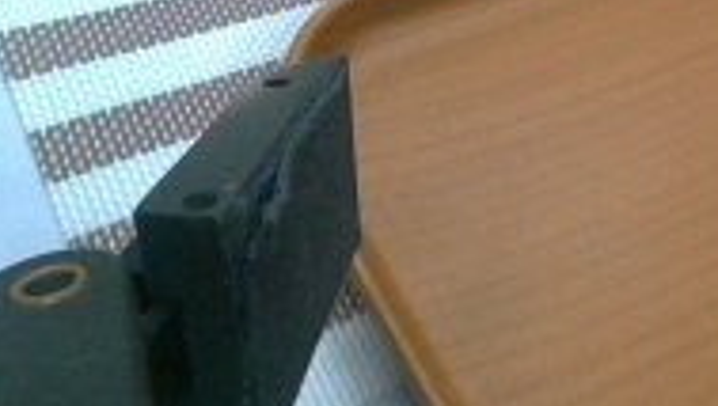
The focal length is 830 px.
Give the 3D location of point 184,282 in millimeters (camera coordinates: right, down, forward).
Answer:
(-14, 6, 75)

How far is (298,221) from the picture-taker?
0.287 ft

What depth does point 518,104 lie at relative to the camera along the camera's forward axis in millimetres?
176

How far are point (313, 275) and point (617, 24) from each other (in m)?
0.129

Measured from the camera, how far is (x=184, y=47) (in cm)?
17.6

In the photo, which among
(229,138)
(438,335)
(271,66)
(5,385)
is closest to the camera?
(5,385)

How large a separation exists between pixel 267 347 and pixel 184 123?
9.6 cm

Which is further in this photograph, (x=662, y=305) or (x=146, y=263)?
(x=662, y=305)

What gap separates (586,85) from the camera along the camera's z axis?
181 mm

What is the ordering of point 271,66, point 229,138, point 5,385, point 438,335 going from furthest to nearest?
point 271,66 > point 438,335 > point 229,138 > point 5,385

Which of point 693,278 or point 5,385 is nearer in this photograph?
point 5,385

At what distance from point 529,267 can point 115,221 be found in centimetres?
7.6

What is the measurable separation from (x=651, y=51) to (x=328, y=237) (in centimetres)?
12.4

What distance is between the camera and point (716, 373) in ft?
0.511

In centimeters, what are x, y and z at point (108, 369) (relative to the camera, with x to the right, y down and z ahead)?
(-1.7, 1.1, 6.3)

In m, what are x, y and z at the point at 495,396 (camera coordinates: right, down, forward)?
(0.024, 0.034, 0.148)

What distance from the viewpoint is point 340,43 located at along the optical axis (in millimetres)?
172

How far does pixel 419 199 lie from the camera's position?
16.3 centimetres

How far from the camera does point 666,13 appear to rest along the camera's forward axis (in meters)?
0.195

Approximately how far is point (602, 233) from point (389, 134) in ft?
0.157

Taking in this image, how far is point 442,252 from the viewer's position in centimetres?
15.9

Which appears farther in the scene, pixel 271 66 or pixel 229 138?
pixel 271 66
